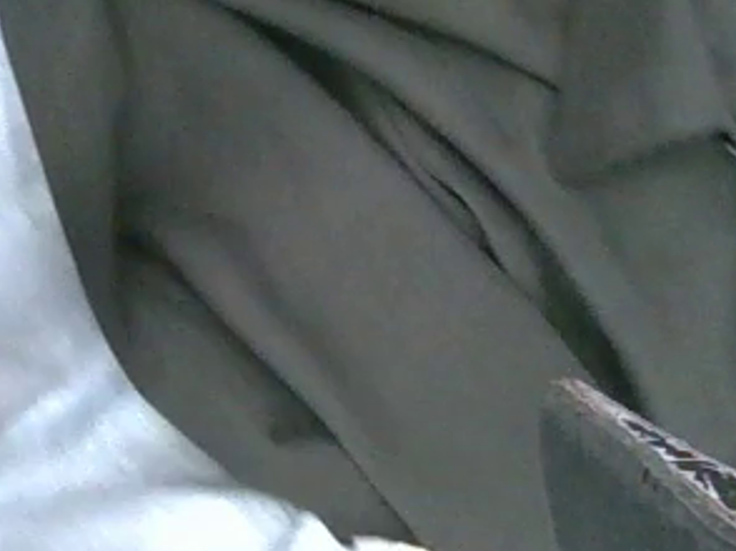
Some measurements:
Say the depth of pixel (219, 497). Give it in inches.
about 10.9 in
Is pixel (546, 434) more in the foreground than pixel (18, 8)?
yes
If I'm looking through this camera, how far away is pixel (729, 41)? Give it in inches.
about 12.1 in
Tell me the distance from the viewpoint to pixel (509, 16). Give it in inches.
about 11.8 in
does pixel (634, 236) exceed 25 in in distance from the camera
no
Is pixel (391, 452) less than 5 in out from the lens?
no
